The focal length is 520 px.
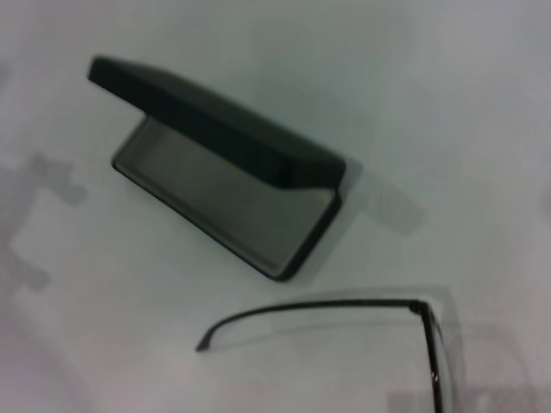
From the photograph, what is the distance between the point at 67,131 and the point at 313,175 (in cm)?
25.3

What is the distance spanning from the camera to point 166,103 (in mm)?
280

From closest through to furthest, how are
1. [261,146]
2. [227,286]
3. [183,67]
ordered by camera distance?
[261,146]
[227,286]
[183,67]

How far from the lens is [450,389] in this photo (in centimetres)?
26.3

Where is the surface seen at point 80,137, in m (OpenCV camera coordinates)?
(-0.160, -0.057, 0.420)

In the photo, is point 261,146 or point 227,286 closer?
point 261,146

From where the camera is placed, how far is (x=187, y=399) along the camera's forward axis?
1.020 ft

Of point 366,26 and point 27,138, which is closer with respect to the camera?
point 366,26

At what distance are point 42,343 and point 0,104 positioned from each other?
236 mm

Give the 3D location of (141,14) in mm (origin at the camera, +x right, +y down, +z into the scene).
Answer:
(-118, -164, 444)

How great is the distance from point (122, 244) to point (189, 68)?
0.466 feet

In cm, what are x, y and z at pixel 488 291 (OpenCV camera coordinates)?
(10.6, 4.2, 27.0)

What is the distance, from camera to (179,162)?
0.36 metres

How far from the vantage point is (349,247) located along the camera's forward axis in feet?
0.99

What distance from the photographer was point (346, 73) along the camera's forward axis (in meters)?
0.34

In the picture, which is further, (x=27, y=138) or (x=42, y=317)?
(x=27, y=138)

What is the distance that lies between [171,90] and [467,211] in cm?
17.6

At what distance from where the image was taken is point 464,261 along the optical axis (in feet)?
0.91

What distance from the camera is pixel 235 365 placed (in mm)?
307

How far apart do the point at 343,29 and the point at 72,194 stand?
0.23 m

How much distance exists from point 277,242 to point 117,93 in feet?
0.41

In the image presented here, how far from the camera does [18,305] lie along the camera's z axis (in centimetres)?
38.2

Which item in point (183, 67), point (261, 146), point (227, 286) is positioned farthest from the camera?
point (183, 67)
